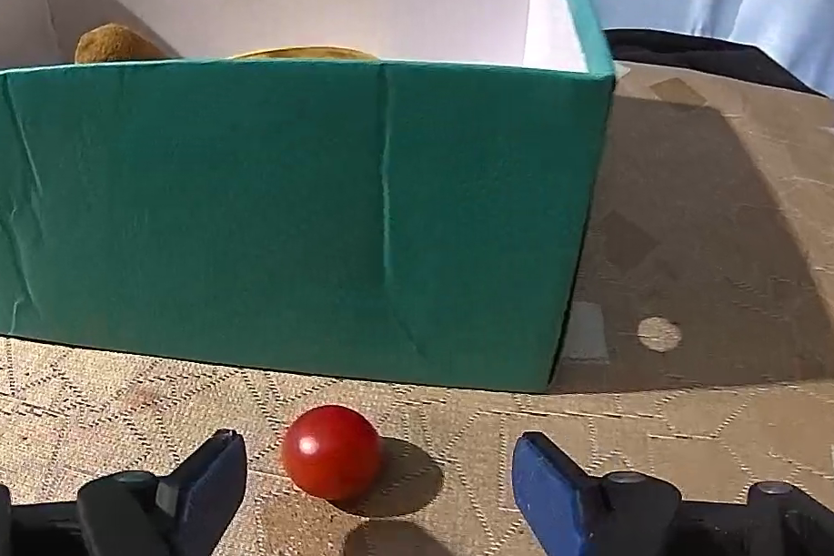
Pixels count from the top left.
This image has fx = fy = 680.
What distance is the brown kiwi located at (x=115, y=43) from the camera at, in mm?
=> Estimated at 298mm.
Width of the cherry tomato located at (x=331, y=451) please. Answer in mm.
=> 29mm wide.
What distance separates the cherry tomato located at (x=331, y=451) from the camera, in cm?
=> About 17.9cm from the camera.
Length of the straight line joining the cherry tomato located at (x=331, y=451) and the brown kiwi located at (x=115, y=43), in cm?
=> Roughly 23.2cm in a straight line.
